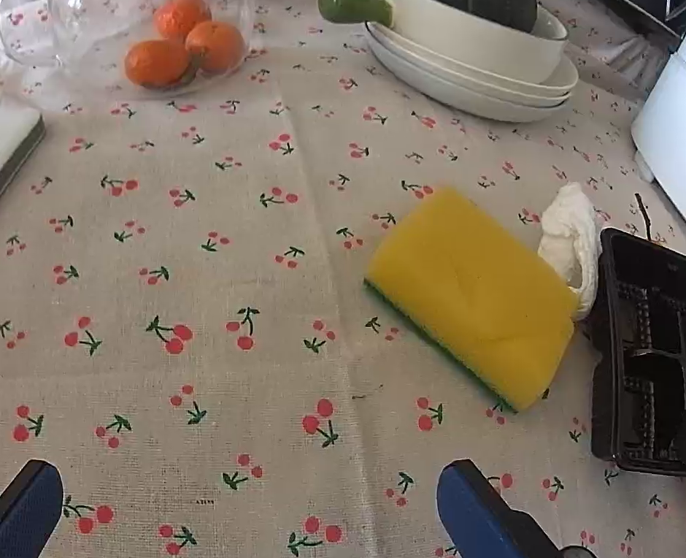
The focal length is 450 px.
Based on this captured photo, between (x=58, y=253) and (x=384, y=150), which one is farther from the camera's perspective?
(x=384, y=150)

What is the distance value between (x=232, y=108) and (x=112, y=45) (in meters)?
0.129

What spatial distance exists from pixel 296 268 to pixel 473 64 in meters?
0.190

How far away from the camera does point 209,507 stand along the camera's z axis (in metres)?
0.129

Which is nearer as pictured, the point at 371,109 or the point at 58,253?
the point at 58,253

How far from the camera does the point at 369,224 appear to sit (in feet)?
0.706

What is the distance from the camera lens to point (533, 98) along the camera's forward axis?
0.269 metres

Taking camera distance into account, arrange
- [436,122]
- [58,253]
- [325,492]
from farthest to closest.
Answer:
[436,122] → [58,253] → [325,492]

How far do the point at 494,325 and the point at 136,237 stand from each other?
154 millimetres

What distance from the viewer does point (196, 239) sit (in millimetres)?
187

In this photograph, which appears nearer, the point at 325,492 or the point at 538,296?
the point at 325,492

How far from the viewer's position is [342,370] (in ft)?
0.555

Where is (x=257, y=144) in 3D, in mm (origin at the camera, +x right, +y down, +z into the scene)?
(-44, -73, 232)

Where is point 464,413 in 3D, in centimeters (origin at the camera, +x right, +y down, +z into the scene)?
(5.1, 5.2, 17.3)

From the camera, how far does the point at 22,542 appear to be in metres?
0.063

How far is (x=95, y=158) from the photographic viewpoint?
0.202 metres

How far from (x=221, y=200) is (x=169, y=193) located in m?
0.026

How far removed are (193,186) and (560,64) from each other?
0.303 meters

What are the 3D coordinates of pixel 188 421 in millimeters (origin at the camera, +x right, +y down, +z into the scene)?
(-53, 49, 143)

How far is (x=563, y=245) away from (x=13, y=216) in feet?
0.862

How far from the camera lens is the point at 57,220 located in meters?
0.176

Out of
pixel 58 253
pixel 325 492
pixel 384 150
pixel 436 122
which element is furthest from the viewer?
pixel 436 122

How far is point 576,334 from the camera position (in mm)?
213
